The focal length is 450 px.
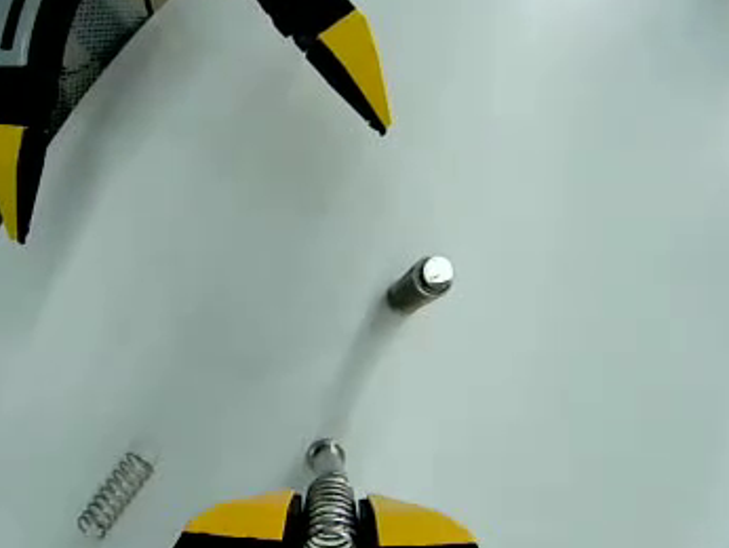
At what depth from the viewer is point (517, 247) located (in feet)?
0.763

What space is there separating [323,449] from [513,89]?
0.236m

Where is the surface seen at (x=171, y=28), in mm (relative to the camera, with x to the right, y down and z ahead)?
(-119, -158, 234)

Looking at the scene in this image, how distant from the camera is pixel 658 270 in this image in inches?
9.64

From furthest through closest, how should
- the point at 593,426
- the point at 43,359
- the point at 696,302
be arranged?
the point at 696,302 > the point at 593,426 > the point at 43,359

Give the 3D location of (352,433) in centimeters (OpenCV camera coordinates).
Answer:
(-0.5, 7.5, 20.1)

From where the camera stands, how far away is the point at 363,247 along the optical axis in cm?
22.0

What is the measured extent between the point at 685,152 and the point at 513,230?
7.45 inches

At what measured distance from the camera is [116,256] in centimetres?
20.2

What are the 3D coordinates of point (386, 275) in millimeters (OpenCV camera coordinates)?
(11, 1, 219)

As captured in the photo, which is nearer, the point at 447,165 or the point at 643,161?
the point at 447,165

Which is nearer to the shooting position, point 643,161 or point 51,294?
point 51,294

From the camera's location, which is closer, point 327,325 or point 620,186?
point 327,325

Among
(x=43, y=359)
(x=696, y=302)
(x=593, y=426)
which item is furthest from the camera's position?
(x=696, y=302)

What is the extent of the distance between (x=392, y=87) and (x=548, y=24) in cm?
15.1

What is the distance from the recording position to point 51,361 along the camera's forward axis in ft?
0.610

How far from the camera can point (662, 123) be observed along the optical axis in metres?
0.274

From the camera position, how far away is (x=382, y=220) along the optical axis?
0.225 metres

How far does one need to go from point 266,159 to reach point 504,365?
0.162m

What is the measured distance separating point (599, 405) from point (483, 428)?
0.245 feet

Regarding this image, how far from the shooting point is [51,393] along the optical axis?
0.183 meters

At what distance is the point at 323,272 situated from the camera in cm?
21.5

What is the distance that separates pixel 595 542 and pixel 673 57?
0.391m
